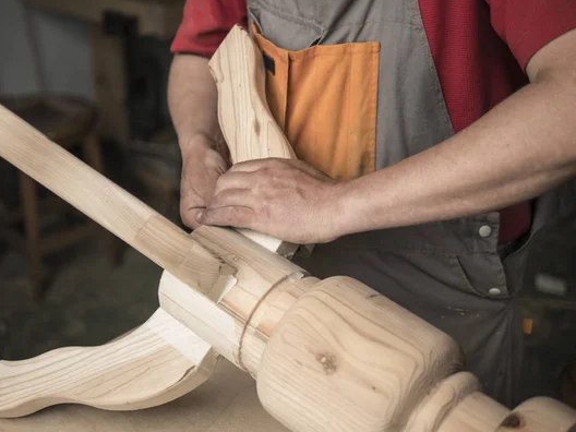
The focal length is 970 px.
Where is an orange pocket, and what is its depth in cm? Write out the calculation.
Position in the image: (326, 104)
Endpoints: (254, 28), (359, 175)
Size in pixels = sqrt((359 - 254)^2 + (175 - 28)^2) = 181 px
True size ≈ 19.4 cm
Depth = focal length * true size / size in pixels = 970 * 19.4 / 181 = 104.0 cm
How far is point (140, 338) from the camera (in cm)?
95.8
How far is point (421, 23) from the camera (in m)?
0.968
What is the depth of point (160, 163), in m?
2.538
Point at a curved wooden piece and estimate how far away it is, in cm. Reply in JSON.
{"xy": [102, 372], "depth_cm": 96.1}
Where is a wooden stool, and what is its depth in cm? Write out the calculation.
Position in the image: (62, 132)
Endpoints: (36, 296), (64, 97)
Size in pixels = sqrt((64 - 36)^2 + (296 - 97)^2) = 201 px
True size ≈ 45.0 cm
Depth = focal length * true size / size in pixels = 970 * 45.0 / 201 = 217.2 cm
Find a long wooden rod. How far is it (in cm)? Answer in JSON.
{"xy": [93, 193], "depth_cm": 89.5}
